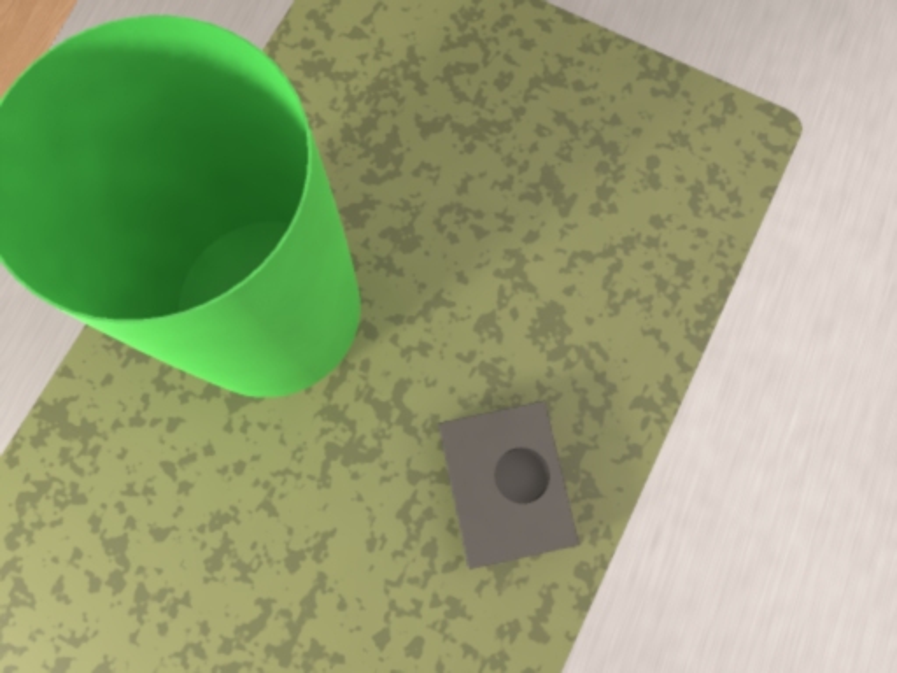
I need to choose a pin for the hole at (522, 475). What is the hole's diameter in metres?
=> 0.03m
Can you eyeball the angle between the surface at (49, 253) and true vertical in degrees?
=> 0 deg
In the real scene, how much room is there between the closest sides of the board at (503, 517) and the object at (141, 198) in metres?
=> 0.06m
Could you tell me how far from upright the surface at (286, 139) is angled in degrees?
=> 1 deg
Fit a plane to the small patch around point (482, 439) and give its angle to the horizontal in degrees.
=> 0 deg
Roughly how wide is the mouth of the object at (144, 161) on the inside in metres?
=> 0.10m
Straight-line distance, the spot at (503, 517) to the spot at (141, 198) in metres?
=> 0.23m
